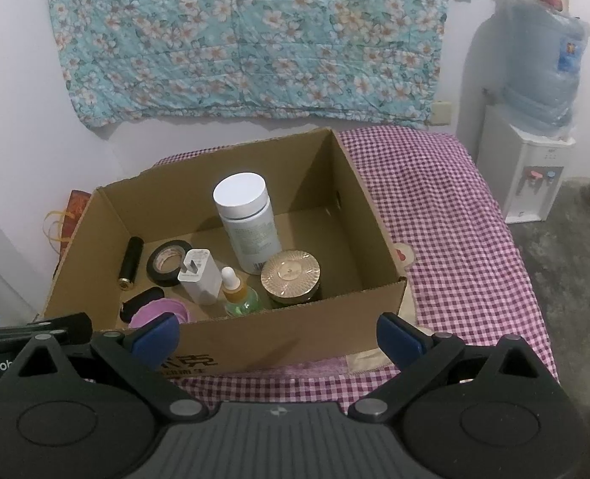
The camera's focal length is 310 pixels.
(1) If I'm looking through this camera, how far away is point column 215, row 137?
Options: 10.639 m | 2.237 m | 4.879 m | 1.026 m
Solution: 1.026 m
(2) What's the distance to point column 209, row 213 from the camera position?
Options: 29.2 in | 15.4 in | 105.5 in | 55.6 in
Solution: 15.4 in
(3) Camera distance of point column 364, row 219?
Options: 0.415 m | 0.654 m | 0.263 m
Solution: 0.263 m
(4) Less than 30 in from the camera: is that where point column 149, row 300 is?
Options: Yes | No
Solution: Yes
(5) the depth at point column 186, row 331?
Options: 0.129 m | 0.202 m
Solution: 0.202 m
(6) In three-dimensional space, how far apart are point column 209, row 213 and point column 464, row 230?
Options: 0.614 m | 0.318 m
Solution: 0.318 m
